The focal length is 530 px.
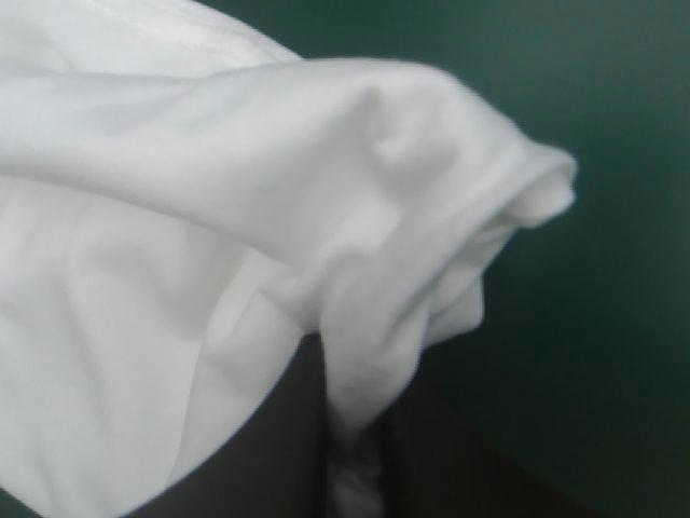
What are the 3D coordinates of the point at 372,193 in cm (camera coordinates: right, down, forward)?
(0.6, -0.8, 11.1)

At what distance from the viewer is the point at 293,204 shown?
0.392 feet

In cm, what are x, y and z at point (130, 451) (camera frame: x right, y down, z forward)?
(-5.9, 6.0, 14.9)

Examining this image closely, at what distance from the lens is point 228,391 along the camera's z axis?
128 millimetres

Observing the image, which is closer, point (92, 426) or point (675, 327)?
point (675, 327)

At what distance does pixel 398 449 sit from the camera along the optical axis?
0.077m

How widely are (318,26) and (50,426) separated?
0.141 m

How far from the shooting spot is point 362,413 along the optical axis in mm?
99

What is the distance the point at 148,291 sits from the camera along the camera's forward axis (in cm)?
14.1

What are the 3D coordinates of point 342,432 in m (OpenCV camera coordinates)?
(0.000, 0.038, 0.102)

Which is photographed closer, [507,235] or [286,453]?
[286,453]

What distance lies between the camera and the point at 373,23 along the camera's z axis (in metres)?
0.111

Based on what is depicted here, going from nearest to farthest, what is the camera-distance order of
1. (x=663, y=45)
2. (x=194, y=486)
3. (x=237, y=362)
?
(x=194, y=486) → (x=663, y=45) → (x=237, y=362)

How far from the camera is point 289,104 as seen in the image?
0.370 ft

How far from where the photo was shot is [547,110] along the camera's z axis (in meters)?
0.100

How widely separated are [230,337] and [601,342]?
80 mm

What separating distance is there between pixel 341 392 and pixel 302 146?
2.01 inches

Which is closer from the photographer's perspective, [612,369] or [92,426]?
[612,369]

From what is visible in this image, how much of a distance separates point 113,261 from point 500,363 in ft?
0.334

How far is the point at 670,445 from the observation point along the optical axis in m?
0.102

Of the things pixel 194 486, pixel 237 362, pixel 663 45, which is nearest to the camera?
pixel 194 486

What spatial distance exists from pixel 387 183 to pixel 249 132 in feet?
0.106
